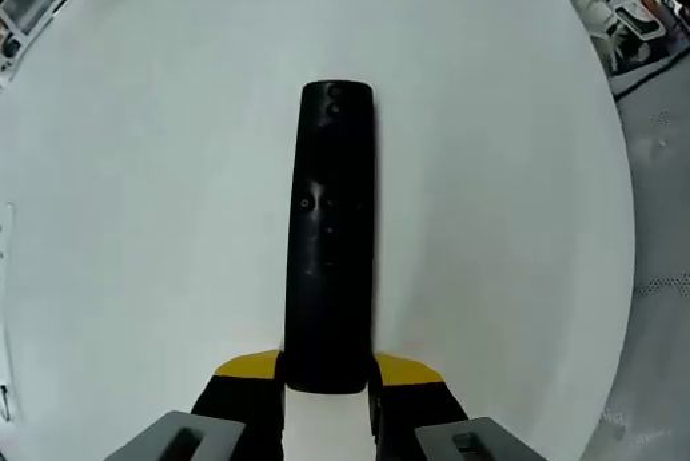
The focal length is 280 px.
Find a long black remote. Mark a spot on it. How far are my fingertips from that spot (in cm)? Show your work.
Where the fingertips would meet: pixel (327, 322), depth ≈ 12.4 cm
Long black remote: pixel (327, 356), depth ≈ 10.6 cm
Forward = object depth - fingertip depth = 10.6 - 12.4 = -1.8 cm
Right of the fingertips ≈ 0.1 cm
Down from the fingertips ≈ 0.8 cm
Distance = sqrt(forward^2 + right^2 + down^2) = sqrt((-1.8)^2 + 0.1^2 + 0.8^2) = 2.0 cm
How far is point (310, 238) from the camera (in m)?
0.117
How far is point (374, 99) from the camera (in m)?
0.147
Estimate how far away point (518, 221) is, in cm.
13.0
